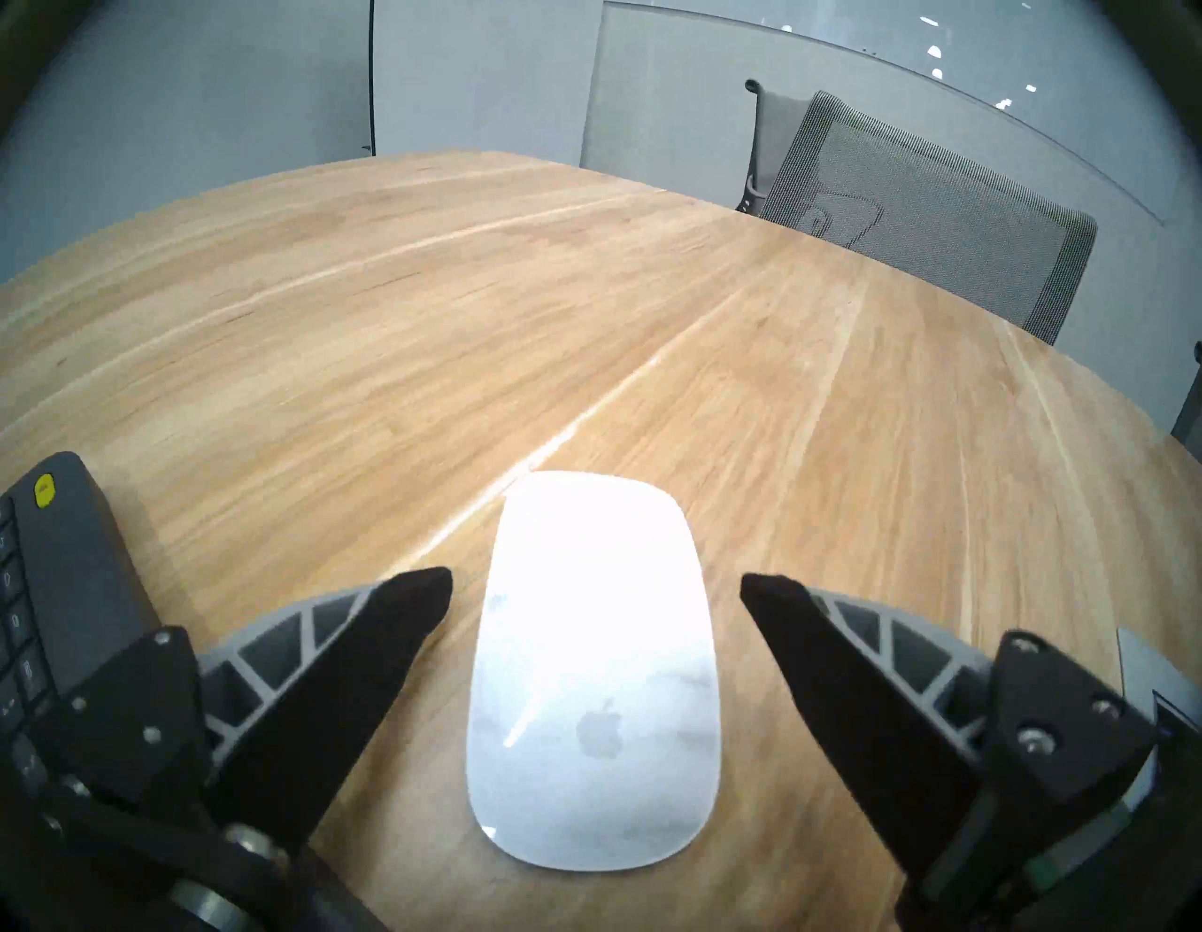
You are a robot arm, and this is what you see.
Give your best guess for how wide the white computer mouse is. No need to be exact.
58 millimetres.
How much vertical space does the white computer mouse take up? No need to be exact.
16 millimetres.
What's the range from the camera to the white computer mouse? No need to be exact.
95 millimetres.
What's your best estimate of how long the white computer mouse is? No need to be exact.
111 millimetres.
